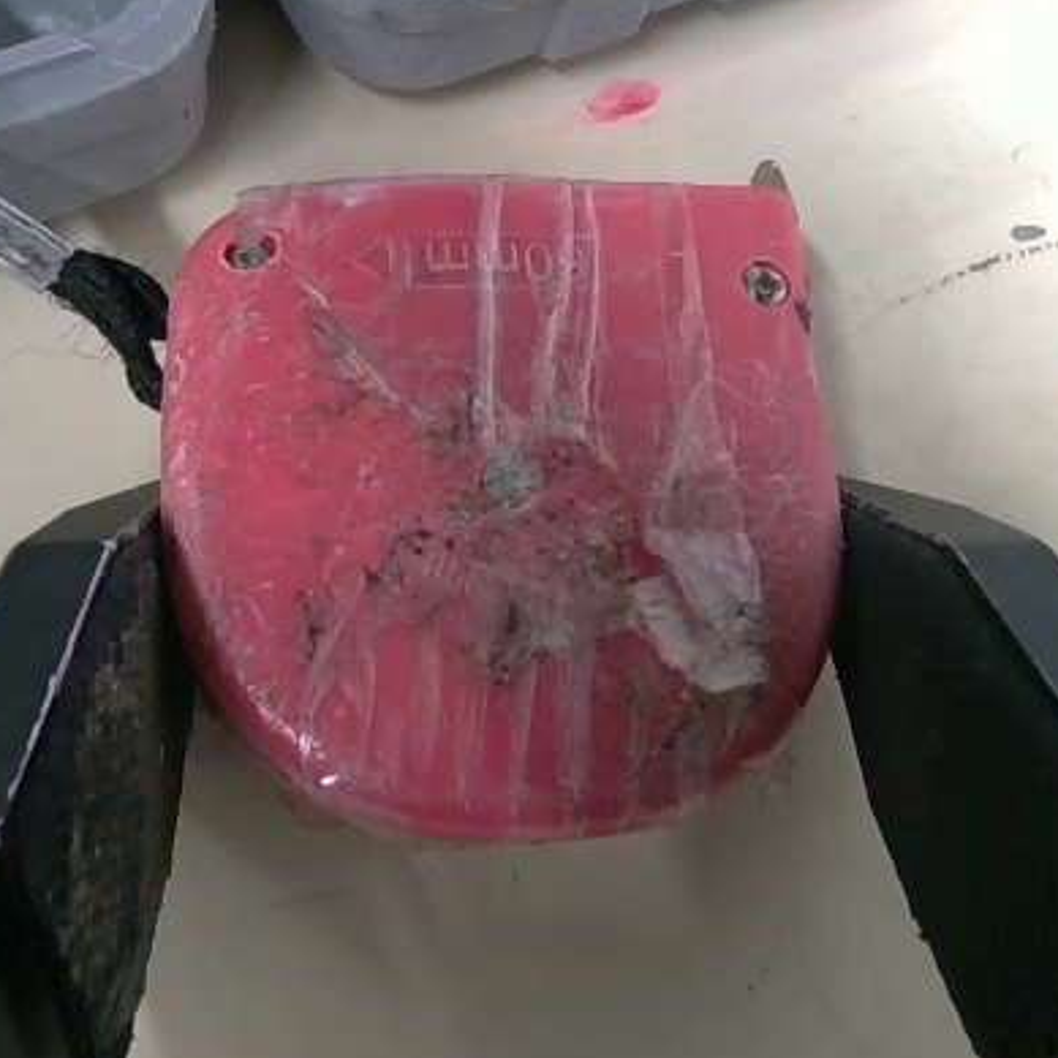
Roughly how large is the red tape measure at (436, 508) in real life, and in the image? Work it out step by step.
Real size ≈ 5.6 cm
Endpoints: (161, 508), (839, 508)
Size in the image = 839 - 161 = 678 px
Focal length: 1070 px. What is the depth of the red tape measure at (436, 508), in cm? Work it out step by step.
Distance = focal length × real size / size in the image = 1070 × 5.6 / 678 = 8.8 cm
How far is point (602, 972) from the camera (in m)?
0.089
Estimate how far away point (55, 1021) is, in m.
0.064
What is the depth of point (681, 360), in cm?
9.1
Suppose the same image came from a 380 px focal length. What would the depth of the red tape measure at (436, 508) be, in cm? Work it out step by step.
Distance = focal length × real size / size in the image = 380 × 5.6 / 678 = 3.1 cm
